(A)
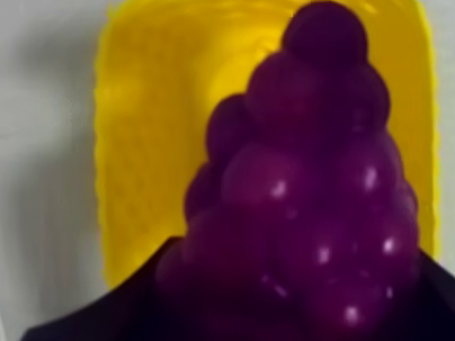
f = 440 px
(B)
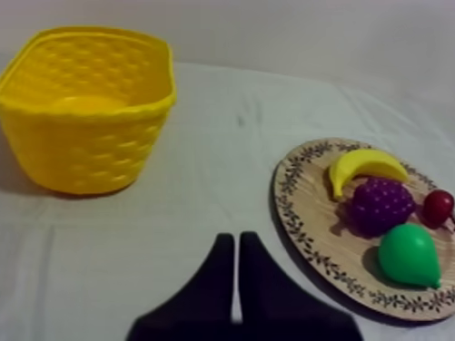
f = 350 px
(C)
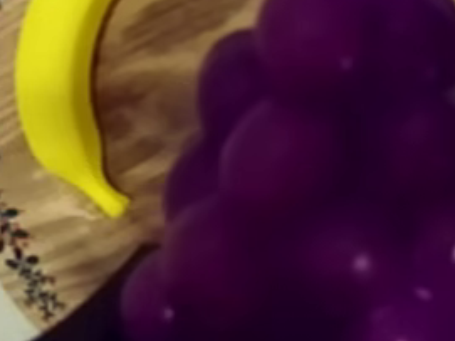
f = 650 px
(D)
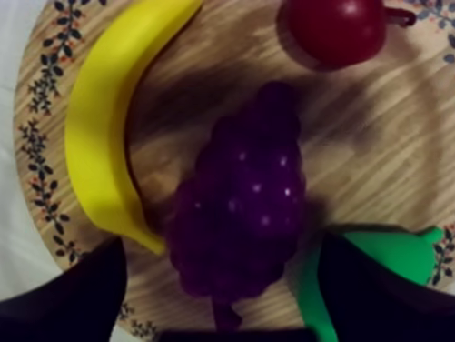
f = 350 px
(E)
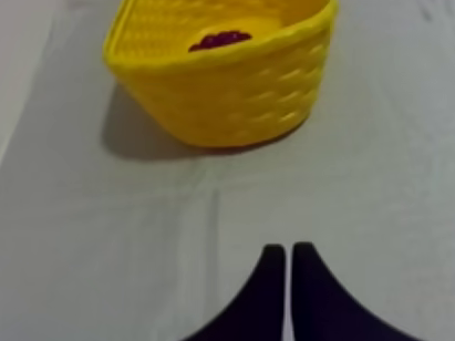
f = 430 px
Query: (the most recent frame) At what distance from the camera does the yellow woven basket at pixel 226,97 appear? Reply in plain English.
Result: I'd say 31.9 cm.
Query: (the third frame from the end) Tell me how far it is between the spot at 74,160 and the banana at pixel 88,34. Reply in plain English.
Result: Straight line: 5.6 cm.
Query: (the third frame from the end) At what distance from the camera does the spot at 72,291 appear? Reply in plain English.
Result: Close to 32.5 cm.
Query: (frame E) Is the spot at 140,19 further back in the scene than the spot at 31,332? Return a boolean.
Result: true
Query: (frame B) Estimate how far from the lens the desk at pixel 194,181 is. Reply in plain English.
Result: That's 41.9 cm.
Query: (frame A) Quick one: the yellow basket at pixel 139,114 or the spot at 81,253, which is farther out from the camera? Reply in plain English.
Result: The spot at 81,253 is deeper.
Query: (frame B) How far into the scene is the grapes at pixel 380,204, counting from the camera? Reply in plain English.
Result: Maybe 38.6 cm.
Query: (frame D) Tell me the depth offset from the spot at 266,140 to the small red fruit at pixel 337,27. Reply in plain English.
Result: Just about -2.8 cm.
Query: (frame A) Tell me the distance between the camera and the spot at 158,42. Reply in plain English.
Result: Its depth is about 29.2 cm.
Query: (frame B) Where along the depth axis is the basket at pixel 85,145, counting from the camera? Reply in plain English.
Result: 30.4 cm, roughly.
